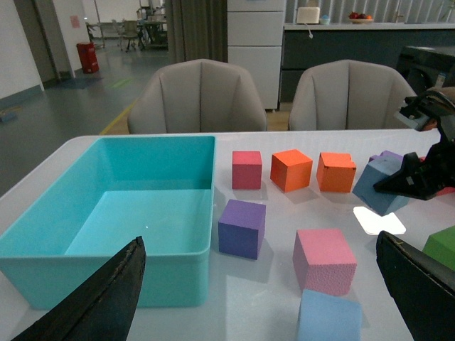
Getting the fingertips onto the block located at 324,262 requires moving 11 centimeters right, 19 centimeters down and 16 centimeters forward.
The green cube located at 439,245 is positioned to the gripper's right.
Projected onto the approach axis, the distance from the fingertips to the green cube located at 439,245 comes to 19 centimeters.
